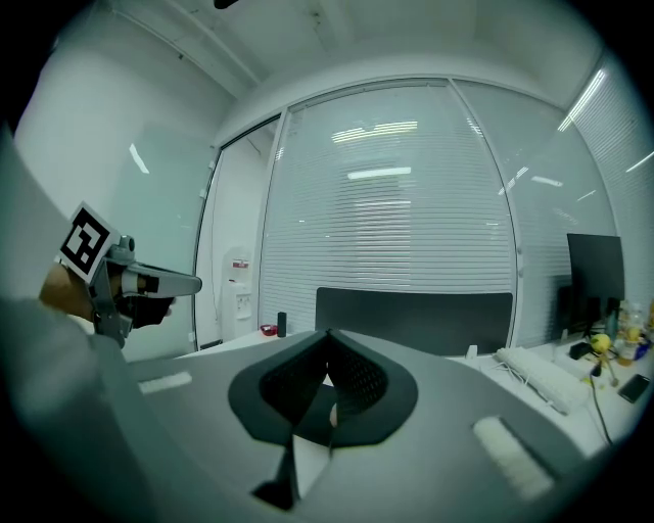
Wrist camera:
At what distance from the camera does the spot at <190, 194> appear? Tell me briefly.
115.7 cm or so.
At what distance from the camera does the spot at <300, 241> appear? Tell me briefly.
75.5 cm or so.
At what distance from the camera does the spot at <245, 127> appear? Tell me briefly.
114.8 cm or so.
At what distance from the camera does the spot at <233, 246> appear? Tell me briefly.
192.1 cm or so.
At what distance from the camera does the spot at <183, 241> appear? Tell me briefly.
114.0 cm or so.
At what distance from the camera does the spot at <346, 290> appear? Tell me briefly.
60.1 cm or so.
